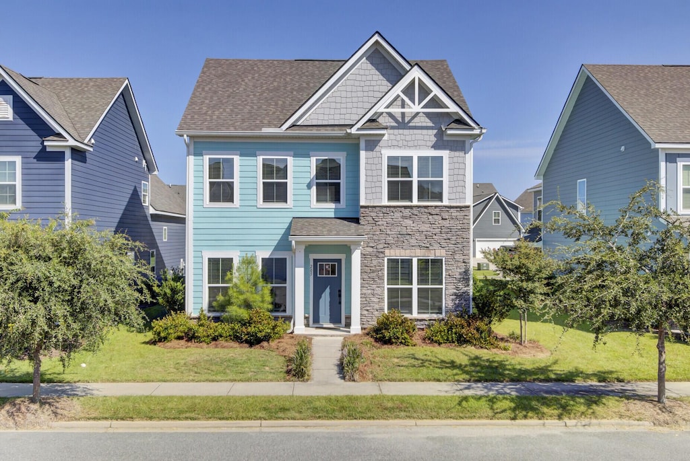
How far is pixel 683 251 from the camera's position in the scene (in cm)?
822

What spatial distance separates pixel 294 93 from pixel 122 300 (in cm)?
1091

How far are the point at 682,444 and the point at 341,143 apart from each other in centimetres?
1186

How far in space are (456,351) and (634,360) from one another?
4.77 meters

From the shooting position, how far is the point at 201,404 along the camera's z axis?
857cm

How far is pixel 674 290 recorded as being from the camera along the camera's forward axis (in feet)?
26.1

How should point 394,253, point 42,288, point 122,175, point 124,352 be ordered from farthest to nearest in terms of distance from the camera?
point 122,175, point 394,253, point 124,352, point 42,288

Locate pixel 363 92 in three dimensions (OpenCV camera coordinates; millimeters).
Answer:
(670, -4998, 15336)

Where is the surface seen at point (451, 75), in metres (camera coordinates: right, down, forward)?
(4.37, -6.38, 17.45)

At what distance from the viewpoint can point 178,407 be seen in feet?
27.7

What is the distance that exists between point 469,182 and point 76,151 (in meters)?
14.1

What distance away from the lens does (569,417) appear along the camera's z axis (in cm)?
823

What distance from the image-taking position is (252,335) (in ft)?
41.9

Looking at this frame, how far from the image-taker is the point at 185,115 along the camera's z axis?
15117mm

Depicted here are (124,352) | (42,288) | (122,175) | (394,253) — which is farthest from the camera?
(122,175)

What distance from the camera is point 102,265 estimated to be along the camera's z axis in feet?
27.7

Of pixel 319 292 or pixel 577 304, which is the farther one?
pixel 319 292

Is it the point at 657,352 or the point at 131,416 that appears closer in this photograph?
the point at 131,416

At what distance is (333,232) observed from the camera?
14016 mm

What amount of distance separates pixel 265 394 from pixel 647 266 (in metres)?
8.35

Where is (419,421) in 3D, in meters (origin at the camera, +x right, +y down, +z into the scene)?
(1.42, 3.65, 8.08)

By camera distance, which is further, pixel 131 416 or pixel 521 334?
pixel 521 334

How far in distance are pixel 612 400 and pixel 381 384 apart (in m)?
4.85
